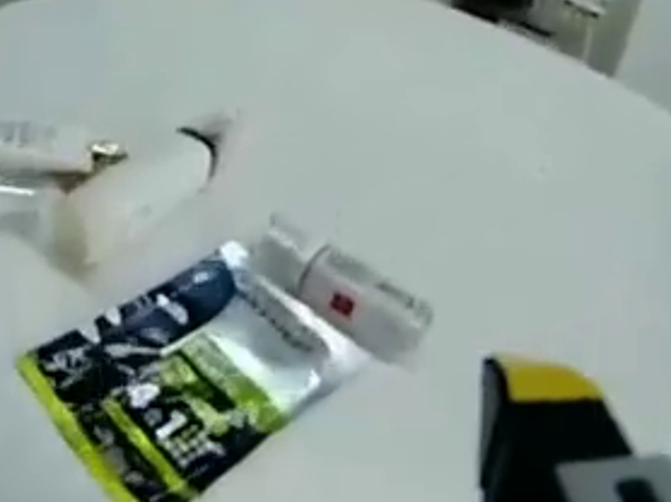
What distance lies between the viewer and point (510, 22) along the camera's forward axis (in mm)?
2778

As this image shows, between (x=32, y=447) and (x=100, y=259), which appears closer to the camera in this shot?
(x=32, y=447)

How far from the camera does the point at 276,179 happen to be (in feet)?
1.313

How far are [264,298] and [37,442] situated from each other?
0.515ft

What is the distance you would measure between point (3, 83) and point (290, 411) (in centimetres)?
40.8

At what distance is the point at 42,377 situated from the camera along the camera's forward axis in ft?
0.735

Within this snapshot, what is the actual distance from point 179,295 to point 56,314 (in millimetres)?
73

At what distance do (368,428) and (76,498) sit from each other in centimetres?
15.1

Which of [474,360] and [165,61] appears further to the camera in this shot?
[165,61]

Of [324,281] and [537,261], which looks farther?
[537,261]

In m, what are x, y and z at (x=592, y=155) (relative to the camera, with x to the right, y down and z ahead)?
(0.350, -0.102, 0.610)

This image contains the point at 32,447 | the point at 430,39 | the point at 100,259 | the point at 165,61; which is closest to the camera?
the point at 32,447

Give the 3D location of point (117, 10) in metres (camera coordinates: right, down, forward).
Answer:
(-0.285, -0.320, 0.576)

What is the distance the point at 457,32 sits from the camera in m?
0.855

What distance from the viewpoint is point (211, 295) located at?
0.296m

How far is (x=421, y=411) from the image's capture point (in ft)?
0.934

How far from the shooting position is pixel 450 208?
437mm

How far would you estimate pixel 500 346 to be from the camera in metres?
0.336

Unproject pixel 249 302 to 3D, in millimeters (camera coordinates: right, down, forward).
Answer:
(-50, 31, 301)

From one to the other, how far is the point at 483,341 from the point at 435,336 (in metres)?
0.037

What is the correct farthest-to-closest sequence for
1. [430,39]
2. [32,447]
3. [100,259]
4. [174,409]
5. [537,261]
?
[430,39], [537,261], [100,259], [174,409], [32,447]

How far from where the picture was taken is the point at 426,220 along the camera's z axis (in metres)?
0.414

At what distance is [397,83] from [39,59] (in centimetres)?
42.4
